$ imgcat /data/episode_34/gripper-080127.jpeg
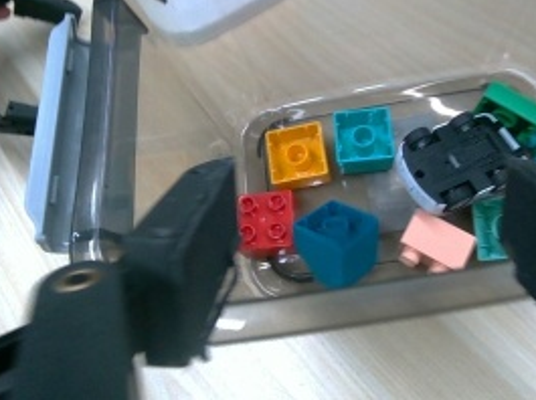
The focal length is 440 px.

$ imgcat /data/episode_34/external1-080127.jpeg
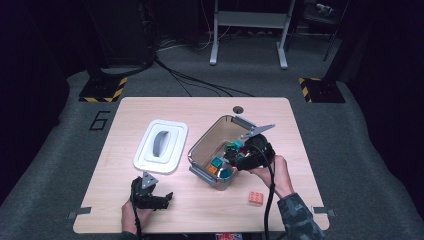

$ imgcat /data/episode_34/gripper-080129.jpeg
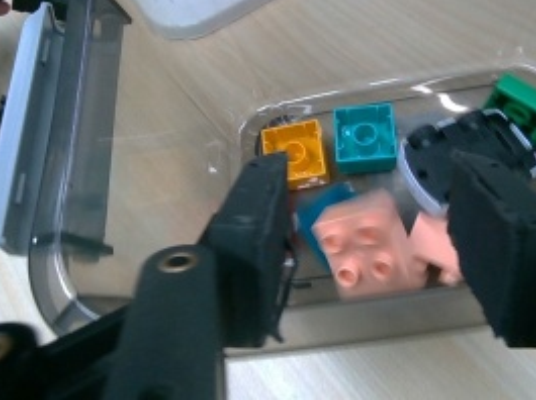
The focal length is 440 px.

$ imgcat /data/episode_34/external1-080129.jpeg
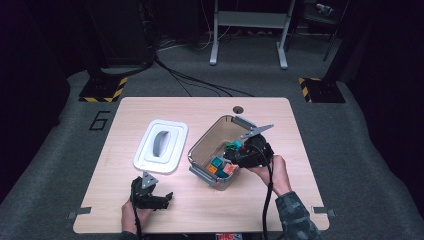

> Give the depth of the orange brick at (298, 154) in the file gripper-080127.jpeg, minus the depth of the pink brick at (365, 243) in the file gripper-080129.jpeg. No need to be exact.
0.06 m
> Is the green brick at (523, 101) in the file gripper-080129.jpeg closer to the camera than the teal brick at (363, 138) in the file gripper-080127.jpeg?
Yes
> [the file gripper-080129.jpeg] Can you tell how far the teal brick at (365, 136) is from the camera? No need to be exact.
About 0.24 m
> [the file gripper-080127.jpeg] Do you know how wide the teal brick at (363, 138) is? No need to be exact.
About 0.03 m
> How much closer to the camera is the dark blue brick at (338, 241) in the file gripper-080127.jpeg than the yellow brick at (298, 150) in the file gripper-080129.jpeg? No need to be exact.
0.03 m
